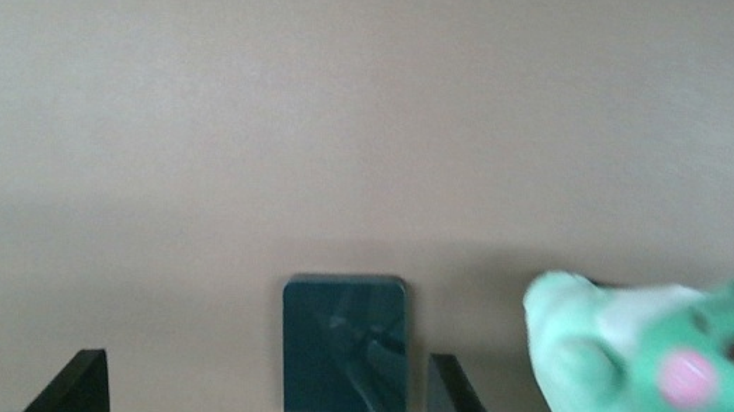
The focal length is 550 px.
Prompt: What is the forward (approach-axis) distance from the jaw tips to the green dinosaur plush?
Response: roughly 10 mm

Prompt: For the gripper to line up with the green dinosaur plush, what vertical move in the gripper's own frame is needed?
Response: 8 mm down

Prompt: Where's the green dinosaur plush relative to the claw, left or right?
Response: right

